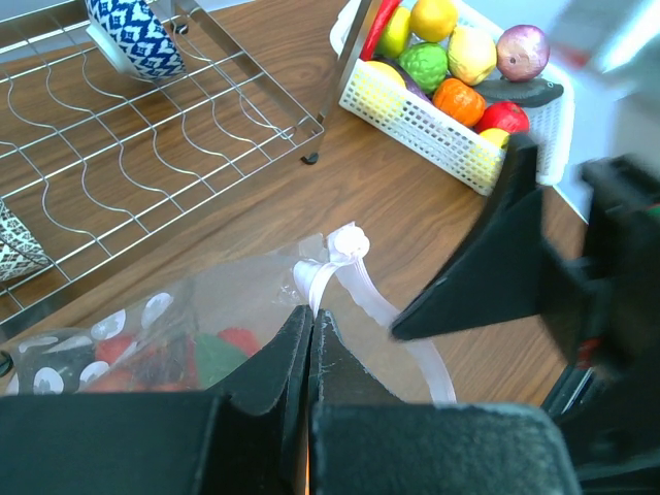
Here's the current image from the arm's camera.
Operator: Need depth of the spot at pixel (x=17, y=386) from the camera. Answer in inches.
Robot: approx. 12.9 in
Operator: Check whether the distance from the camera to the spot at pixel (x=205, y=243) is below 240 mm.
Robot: no
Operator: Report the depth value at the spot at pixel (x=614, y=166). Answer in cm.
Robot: approx. 14.6 cm
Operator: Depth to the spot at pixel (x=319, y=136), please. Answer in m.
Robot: approx. 0.458 m
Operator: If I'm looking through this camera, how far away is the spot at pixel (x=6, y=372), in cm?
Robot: approx. 33.5 cm
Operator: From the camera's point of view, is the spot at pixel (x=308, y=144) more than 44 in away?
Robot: no
